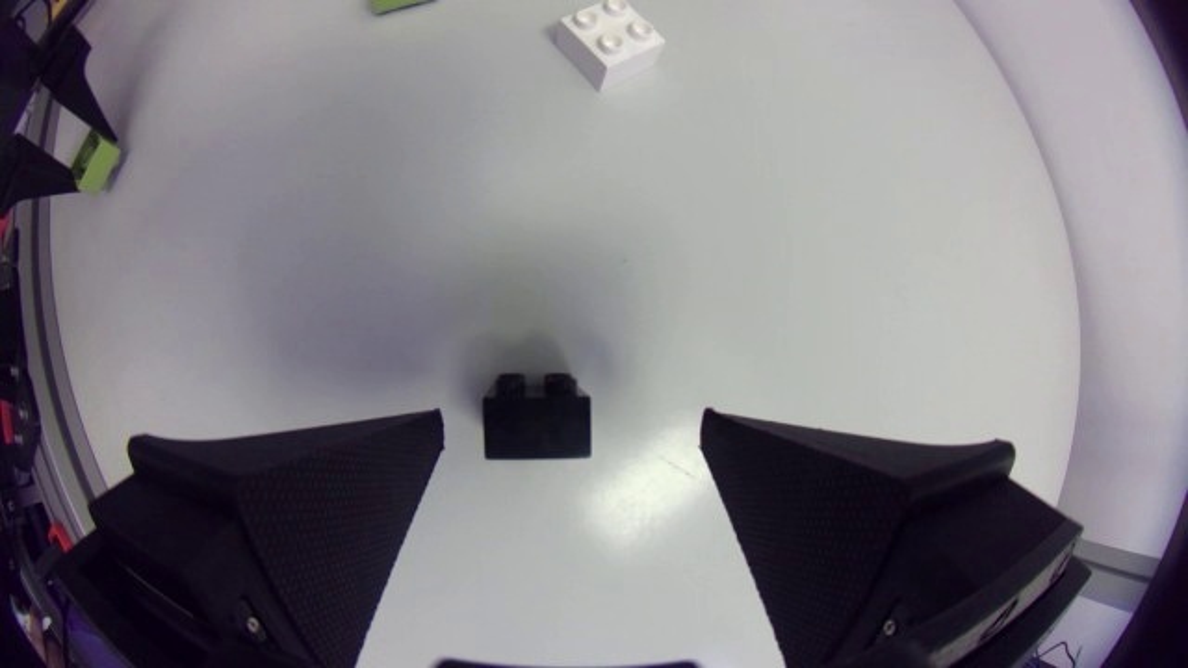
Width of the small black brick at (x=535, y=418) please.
3.1 cm
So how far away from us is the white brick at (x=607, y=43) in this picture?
13.9 cm
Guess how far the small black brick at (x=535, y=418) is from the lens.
12.0 cm
